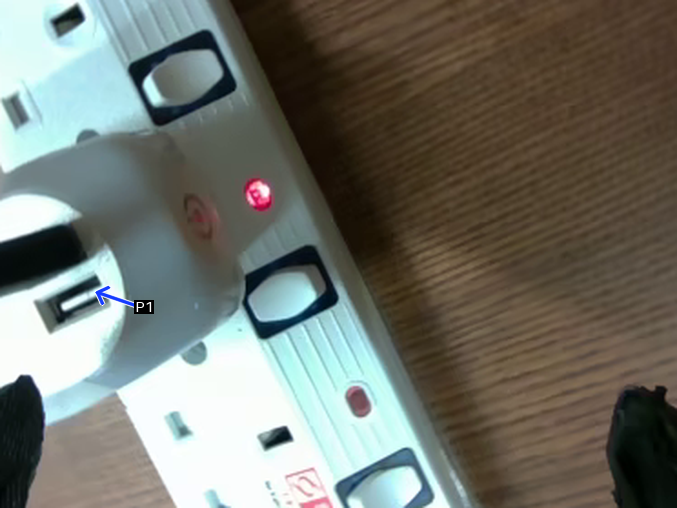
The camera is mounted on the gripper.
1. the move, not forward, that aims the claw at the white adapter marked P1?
4.1 centimetres left, 1.3 centimetres up
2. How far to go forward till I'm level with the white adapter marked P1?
1.6 centimetres
